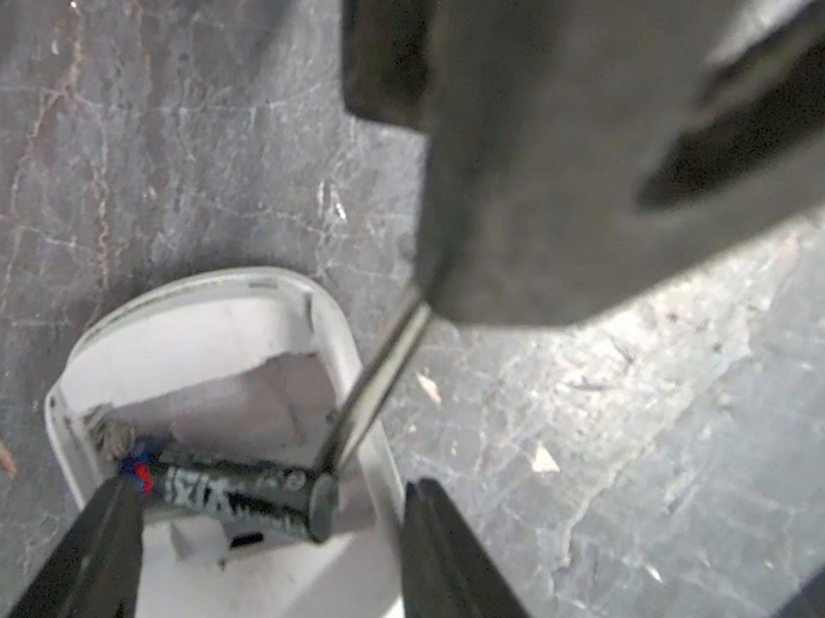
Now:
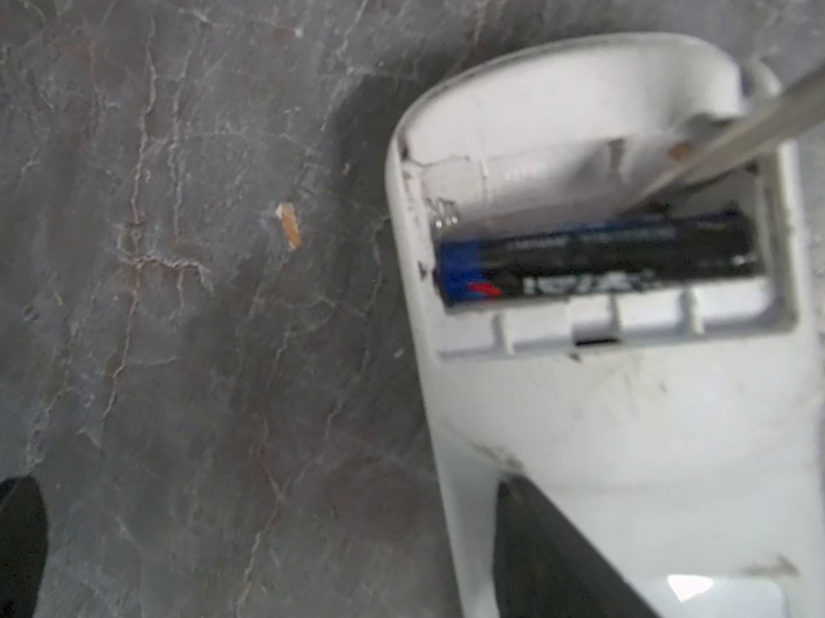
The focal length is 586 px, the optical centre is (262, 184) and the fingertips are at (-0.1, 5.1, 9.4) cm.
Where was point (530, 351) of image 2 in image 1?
[192, 556]
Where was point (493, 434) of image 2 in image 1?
out of view
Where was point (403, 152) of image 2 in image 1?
[60, 403]
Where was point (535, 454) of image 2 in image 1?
out of view
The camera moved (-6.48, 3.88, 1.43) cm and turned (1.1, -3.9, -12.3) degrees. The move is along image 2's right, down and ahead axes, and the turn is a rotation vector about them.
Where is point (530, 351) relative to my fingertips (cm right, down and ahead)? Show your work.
Same point in image 1: (192, 556)
Lens distortion: small
Without the rotation = (192, 556) rotated by (-1.1, 3.9, 12.3) degrees = (153, 549)
Shift in x = 153 − 530 = -377 px
Pixels from centre = 153 − 262 = -109 px
Depth = (focal length × move right − pixels from centre × move ahead) ÷ shift = (586 × (-6.48) − (-109) × 1.43) ÷ (-377) = (-3797.28 − (-155.87)) ÷ (-377) = -3641.41 ÷ (-377) = 9.7 cm
Right of the camera ≈ 4.4 cm
Down from the camera ≈ 2.6 cm
Offset = (right, down, depth) − fingertips = (4.4, 2.6, 9.7) − (-0.1, 5.1, 9.4) = (4.5, -2.5, 0.3) cm
Would closing now pinch that exact spot? no
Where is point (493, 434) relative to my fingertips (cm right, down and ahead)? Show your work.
Same point in image 1: out of view, so can't triangulate
Depth by eye ≈ 9.2 cm
Right of the camera ≈ 3.6 cm
Down from the camera ≈ 3.7 cm
Offset = (right, down, depth) − fingertips = (3.6, 3.7, 9.2) − (-0.1, 5.1, 9.4) = (3.7, -1.4, -0.2) cm
Would closing now pinch that exact spot? maybe
